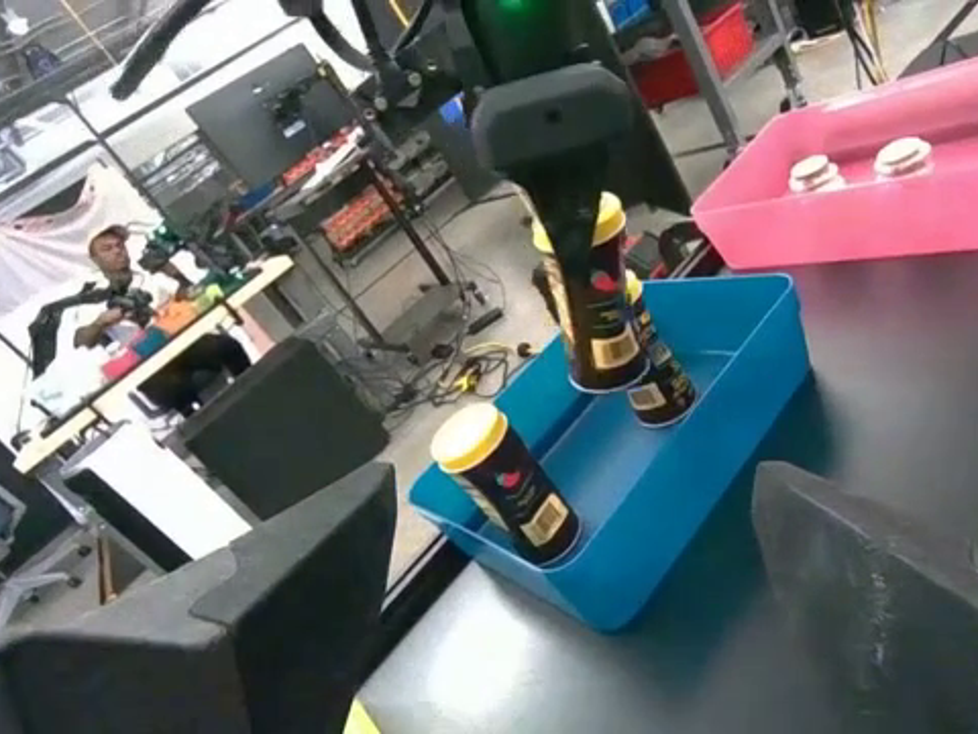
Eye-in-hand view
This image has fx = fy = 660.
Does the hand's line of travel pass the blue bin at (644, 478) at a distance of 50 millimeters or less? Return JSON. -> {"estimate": false}
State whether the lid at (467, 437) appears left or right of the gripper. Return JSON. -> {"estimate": "left"}
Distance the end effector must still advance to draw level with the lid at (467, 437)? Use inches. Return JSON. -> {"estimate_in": 10.6}
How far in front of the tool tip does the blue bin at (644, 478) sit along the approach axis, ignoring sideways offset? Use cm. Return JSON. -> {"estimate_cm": 21.6}
